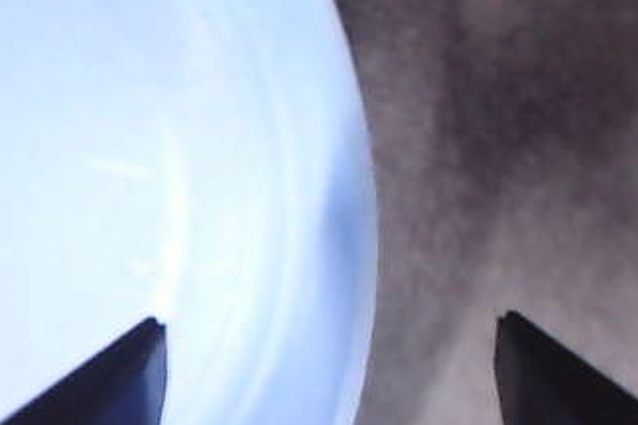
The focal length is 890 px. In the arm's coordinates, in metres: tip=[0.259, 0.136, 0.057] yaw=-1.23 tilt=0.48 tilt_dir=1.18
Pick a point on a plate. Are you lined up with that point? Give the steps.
Plate: pixel (26, 103)
Where the gripper would land: (359, 325)
Error right in the picture ≈ -0.074 m
Error up in the picture ≈ 0.031 m
Picture right, in the arm's axes = (cos(yaw), sin(yaw)) = (cos(-1.23), sin(-1.23)) = (0.334, -0.942)
Picture up, in the arm's axes = (-sin(yaw), cos(yaw)) = (0.942, 0.334)
Move = error right × picture right + error up × picture up = -0.074 × (0.334, -0.942) + 0.031 × (0.942, 0.334) = (0.004, 0.080) m
Target = tip + move = (0.259, 0.136) + (0.004, 0.080) = (0.263, 0.216) m
Distance to move = √(0.004² + 0.080²) = 0.080 m
Lined up (within 0.02 m)? 0.080 ≥ 0.02, so no
